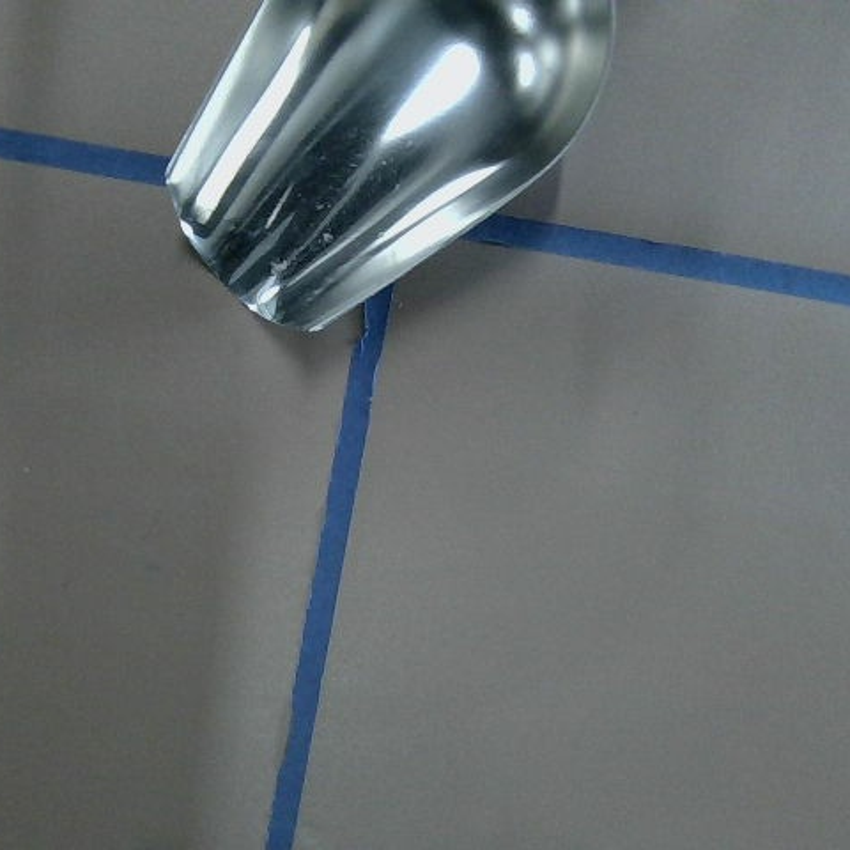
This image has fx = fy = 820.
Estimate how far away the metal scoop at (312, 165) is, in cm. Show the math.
Actual size ≈ 12.7 cm
Endpoints: (169, 165), (553, 165)
Size in pixels = 553 − 169 = 384 px
Distance = focal length × actual size ÷ size in pixels = 820 × 12.7 ÷ 384 = 27.1 cm
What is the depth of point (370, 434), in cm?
29.4
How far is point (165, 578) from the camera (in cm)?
30.2
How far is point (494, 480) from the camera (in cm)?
29.5
